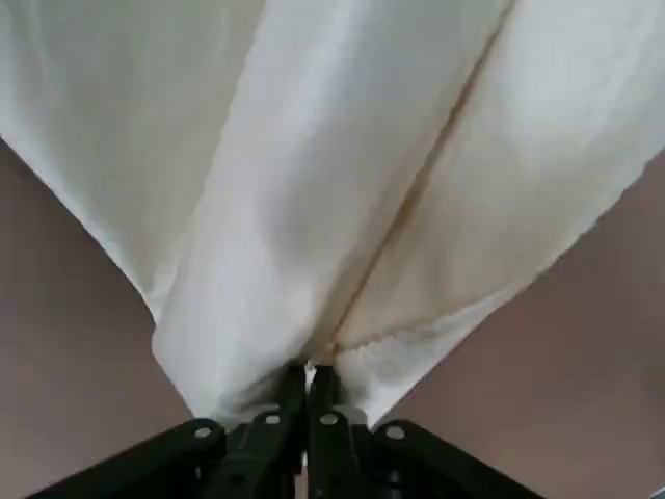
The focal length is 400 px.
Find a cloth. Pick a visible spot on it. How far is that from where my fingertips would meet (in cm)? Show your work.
Where the fingertips would meet: pixel (312, 386), depth ≈ 15.6 cm
Cloth: pixel (338, 179), depth ≈ 11.8 cm
Forward = object depth − fingertip depth = 11.8 − 15.6 = -3.8 cm
Right of the fingertips ≈ 0.9 cm
Down from the fingertips ≈ -7.3 cm
Straight-line distance = √(forward² + right² + down²) = √((-3.8)² + 0.9² + (-7.3)²) = 8.3 cm
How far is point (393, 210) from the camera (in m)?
0.13
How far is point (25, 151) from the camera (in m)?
0.16
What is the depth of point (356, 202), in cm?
12.2
